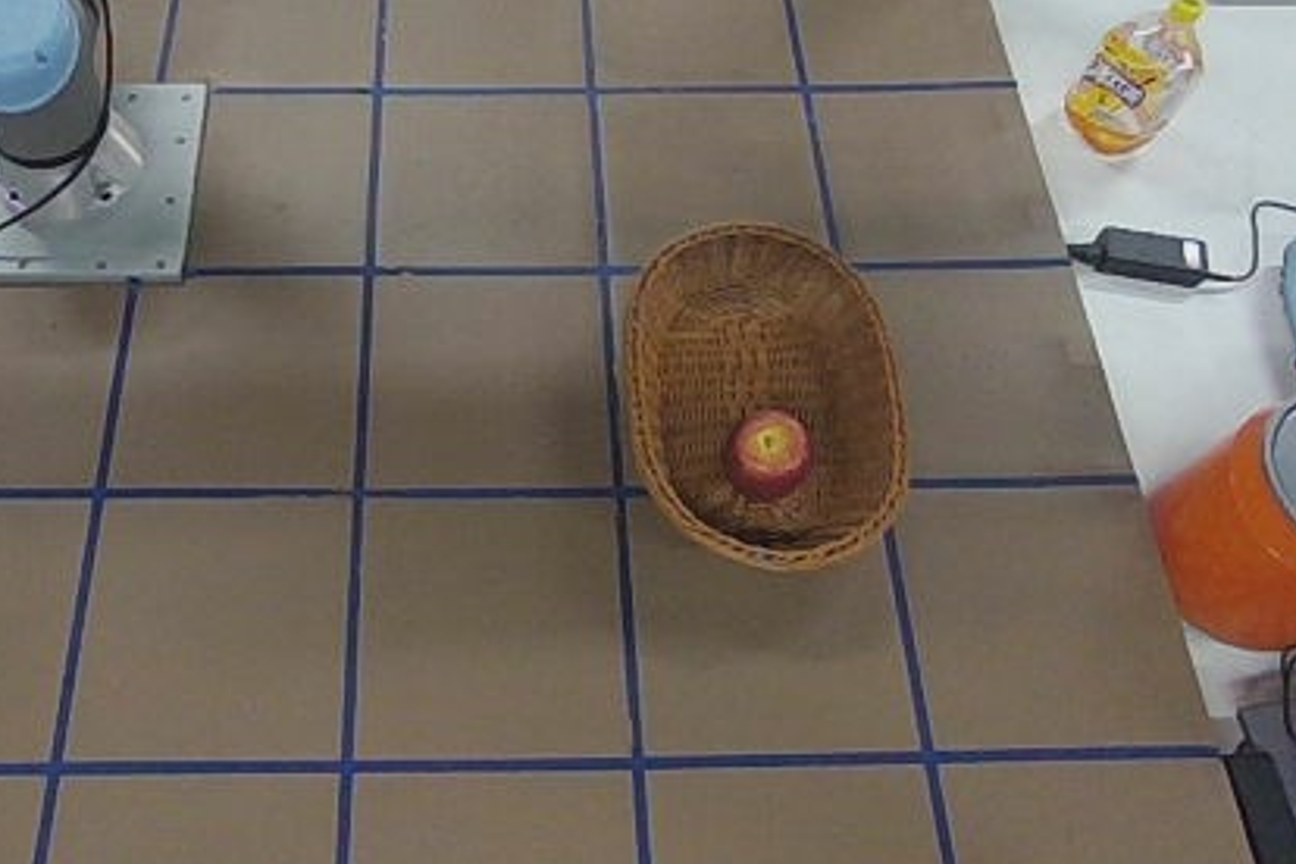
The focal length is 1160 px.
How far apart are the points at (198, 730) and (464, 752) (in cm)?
22.2
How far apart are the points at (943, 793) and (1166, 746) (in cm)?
19.2
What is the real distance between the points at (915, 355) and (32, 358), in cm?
86.6
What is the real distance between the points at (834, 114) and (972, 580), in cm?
53.0
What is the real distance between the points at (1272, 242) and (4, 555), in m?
1.363
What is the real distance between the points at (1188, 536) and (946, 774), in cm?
31.3
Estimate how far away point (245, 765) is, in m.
0.950
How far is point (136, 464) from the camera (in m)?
1.082
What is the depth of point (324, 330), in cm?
115.0
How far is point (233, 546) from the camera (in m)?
1.041
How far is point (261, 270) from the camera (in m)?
1.188
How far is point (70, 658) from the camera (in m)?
0.993
